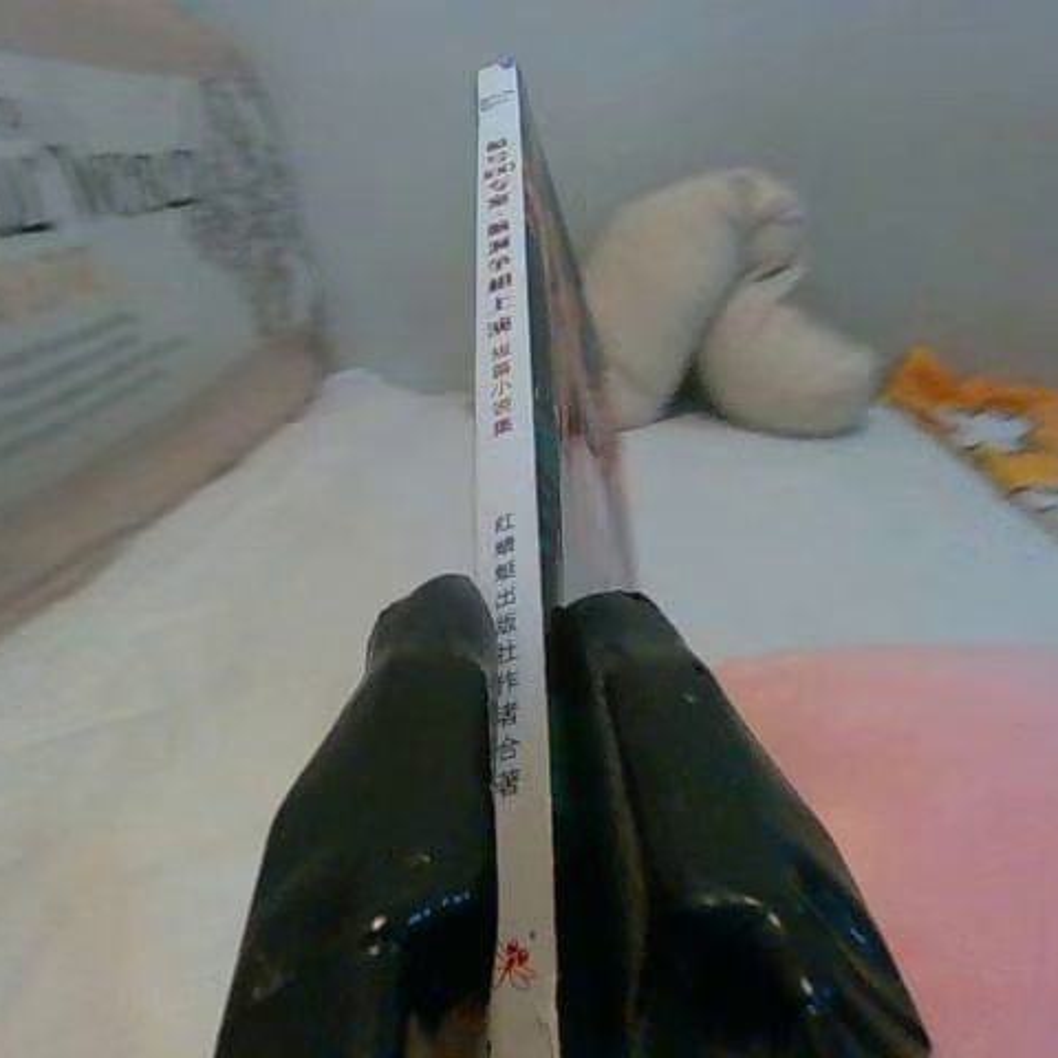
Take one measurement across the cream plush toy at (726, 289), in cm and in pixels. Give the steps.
Actual size ≈ 29.2 cm
Edge pixels: (699, 176), (759, 427)
Size in the image = √((759 - 699)² + (427 - 176)²) = 258 px
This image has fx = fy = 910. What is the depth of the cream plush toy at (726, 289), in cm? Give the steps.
Depth = focal length × actual size / size in the image = 910 × 29.2 / 258 = 103.0 cm
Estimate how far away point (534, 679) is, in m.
0.083
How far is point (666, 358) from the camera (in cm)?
104.5
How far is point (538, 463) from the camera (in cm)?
10.4
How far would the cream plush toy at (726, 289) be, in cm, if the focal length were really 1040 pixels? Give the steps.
Depth = focal length × actual size / size in the image = 1040 × 29.2 / 258 = 117.7 cm
